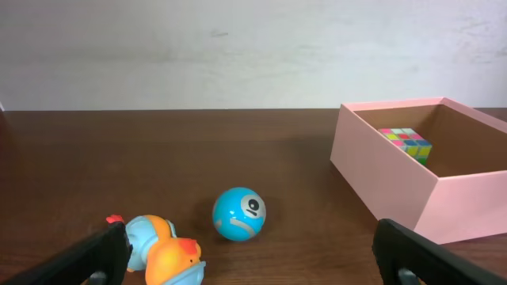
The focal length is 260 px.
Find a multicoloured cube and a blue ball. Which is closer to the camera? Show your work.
Multicoloured cube: at (405, 138), depth: about 38.2 cm
Blue ball: at (238, 208), depth: about 26.0 cm
Compare the depths: 26.0 < 38.2
Closer to the camera: blue ball
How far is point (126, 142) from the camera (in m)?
0.48
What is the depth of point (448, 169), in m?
0.40
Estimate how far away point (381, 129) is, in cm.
40.4
